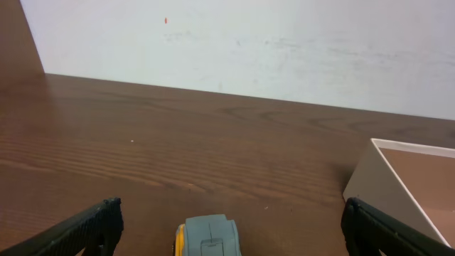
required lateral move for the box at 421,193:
right
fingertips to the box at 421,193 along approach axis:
17.4 cm
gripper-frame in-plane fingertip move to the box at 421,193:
right by 26.5 cm and down by 14.6 cm
